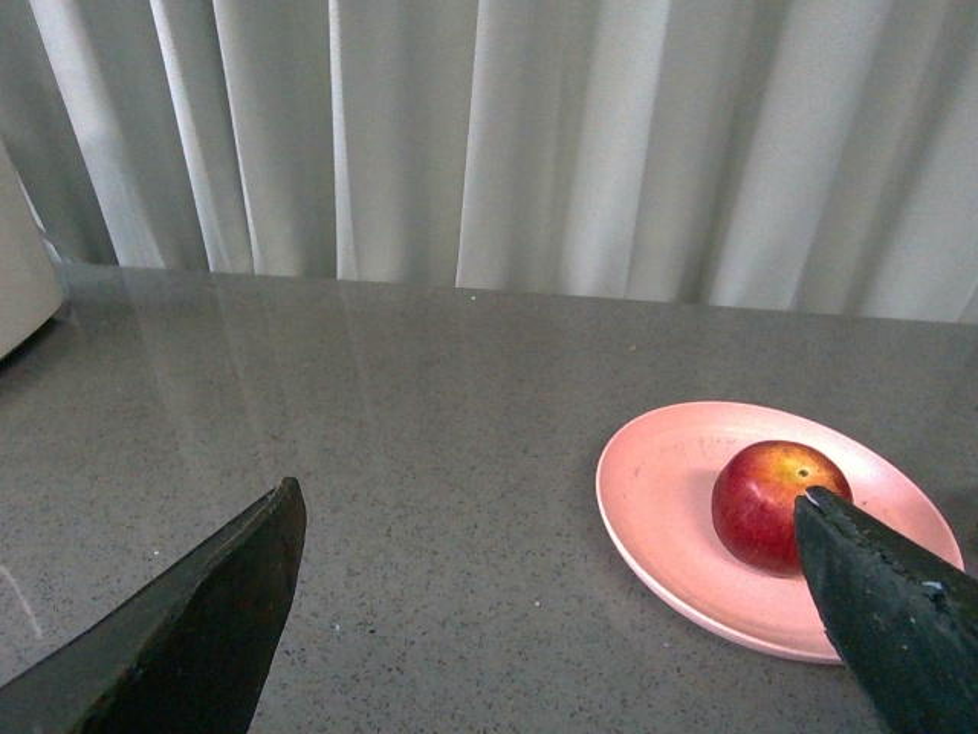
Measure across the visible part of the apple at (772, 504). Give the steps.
Physical span ≈ 8.2 cm
Opposite edges: (734, 556), (814, 448)
Span in the image = √((814 − 734)² + (556 − 448)²) = 134 px
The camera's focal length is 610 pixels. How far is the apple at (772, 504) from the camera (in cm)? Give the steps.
Depth = focal length × physical span ÷ span in the image = 610 × 8.2 ÷ 134 = 37.3 cm
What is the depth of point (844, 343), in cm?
65.0
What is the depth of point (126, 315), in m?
0.69
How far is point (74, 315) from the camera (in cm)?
69.0
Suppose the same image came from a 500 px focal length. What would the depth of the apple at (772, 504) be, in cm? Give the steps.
Depth = focal length × physical span ÷ span in the image = 500 × 8.2 ÷ 134 = 30.6 cm
